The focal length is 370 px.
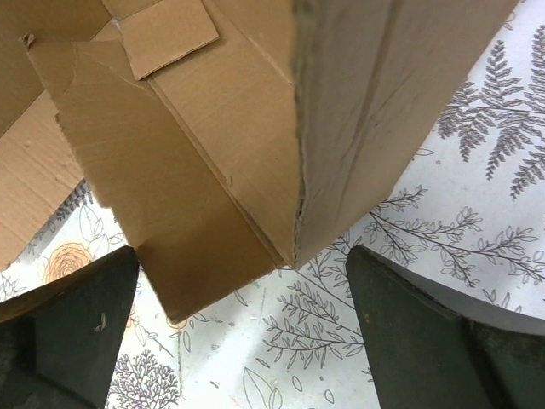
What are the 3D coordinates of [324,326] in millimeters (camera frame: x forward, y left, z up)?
(178, -25, -59)

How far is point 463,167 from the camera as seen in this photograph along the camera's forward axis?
0.178 m

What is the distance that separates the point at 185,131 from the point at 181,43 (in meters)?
0.051

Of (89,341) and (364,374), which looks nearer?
(89,341)

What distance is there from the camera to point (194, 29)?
0.193 meters

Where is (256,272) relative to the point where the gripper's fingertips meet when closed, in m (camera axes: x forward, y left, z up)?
(0.008, -0.006, -0.009)

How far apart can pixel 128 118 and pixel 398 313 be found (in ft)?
0.483

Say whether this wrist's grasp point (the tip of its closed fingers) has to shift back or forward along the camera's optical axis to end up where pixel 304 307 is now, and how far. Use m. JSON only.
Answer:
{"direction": "forward", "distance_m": 0.034}

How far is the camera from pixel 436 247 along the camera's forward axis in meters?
0.174

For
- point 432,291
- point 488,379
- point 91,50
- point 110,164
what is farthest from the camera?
point 91,50

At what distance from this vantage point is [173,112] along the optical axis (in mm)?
182

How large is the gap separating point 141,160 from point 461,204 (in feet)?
0.489

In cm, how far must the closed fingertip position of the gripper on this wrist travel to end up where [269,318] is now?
5.3

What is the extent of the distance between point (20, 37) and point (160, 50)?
74mm

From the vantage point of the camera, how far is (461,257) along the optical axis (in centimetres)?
17.1

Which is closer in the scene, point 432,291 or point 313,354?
point 432,291

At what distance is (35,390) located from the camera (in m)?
0.073

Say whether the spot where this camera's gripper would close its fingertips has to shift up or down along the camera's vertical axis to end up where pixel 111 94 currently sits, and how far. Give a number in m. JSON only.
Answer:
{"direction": "up", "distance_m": 0.076}

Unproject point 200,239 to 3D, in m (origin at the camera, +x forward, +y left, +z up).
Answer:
(0.158, 0.032, -0.015)

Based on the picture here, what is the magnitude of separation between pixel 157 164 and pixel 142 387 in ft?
0.399

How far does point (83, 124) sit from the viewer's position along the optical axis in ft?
0.559

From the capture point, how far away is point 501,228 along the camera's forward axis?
170 millimetres

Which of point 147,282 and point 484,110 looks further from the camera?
point 147,282

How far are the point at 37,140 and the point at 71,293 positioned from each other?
0.551 feet

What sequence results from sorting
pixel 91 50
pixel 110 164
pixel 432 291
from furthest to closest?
1. pixel 91 50
2. pixel 110 164
3. pixel 432 291

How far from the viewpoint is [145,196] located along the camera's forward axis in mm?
161

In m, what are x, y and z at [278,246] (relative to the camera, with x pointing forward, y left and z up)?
(0.162, -0.002, -0.018)
